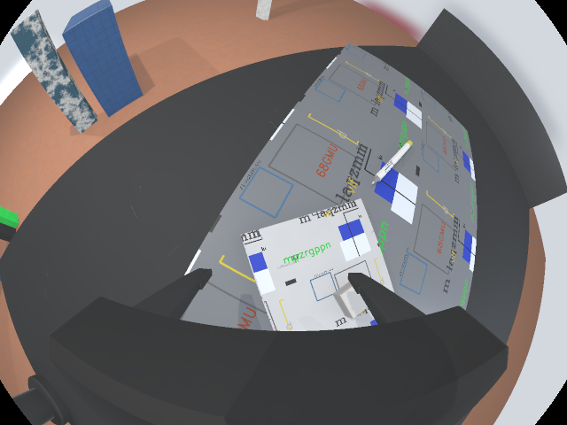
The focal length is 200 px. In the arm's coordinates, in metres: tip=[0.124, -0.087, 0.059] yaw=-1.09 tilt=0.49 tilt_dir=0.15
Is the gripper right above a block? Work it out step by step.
Block: at (349, 301)
Spot straight below the gripper: (269, 274)
Gap right in the picture ≈ 0.071 m
Gap up in the picture ≈ -0.026 m
Picture right, in the arm's axes = (cos(yaw), sin(yaw)) = (cos(-1.09), sin(-1.09)) = (0.462, -0.887)
Picture up, in the arm's axes = (-sin(yaw), cos(yaw)) = (0.887, 0.462)
Move = gap right × picture right + gap up × picture up = 0.071 × (0.462, -0.887) + (-0.026) × (0.887, 0.462) = (0.010, -0.075) m
Target = tip + move = (0.124, -0.087) + (0.010, -0.075) = (0.134, -0.162) m
Length of the move = √(0.010² + (-0.075)²) = 0.076 m
Lined up (within 0.02 m)? 0.076 ≥ 0.02, so no
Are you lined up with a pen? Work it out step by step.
Pen: at (392, 162)
Spot straight below the gripper: (269, 274)
Gap right in the picture ≈ 0.163 m
Gap up in the picture ≈ 0.144 m
Picture right, in the arm's axes = (cos(yaw), sin(yaw)) = (cos(-1.09), sin(-1.09)) = (0.462, -0.887)
Picture up, in the arm's axes = (-sin(yaw), cos(yaw)) = (0.887, 0.462)
Move = gap right × picture right + gap up × picture up = 0.163 × (0.462, -0.887) + 0.144 × (0.887, 0.462) = (0.203, -0.078) m
Target = tip + move = (0.124, -0.087) + (0.203, -0.078) = (0.327, -0.165) m
Length of the move = √(0.203² + (-0.078)²) = 0.217 m
Lined up (within 0.02 m)? 0.217 ≥ 0.02, so no
